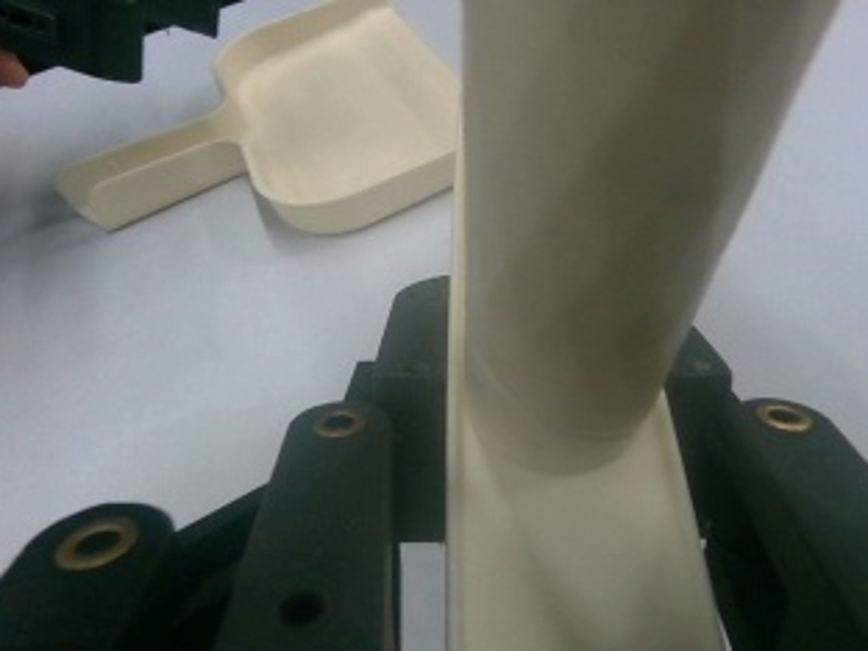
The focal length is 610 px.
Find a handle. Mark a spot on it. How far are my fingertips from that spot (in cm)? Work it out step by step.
Where the fingertips would meet: at (531, 368), depth ≈ 11.2 cm
Handle: at (154, 173), depth ≈ 25.5 cm
Forward = object depth - fingertip depth = 25.5 - 11.2 = 14.3 cm
Right of the fingertips ≈ -14.8 cm
Down from the fingertips ≈ -7.4 cm
Straight-line distance = √(forward² + right² + down²) = √(14.3² + (-14.8)² + (-7.4)²) = 21.9 cm
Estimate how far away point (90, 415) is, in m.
0.201
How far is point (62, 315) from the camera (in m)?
0.235
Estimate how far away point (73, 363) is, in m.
0.217
